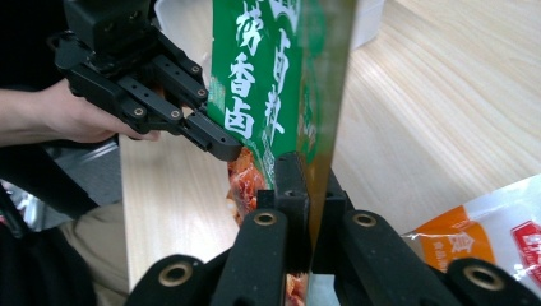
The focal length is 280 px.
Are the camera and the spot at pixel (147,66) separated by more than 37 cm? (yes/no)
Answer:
No
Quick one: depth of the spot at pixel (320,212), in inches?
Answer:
2.8 in
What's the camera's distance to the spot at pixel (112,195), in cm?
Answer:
113.9 cm
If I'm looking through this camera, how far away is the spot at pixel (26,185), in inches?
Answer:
17.9 in
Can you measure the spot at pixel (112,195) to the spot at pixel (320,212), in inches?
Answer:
49.9 in
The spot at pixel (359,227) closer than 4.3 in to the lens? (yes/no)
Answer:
Yes
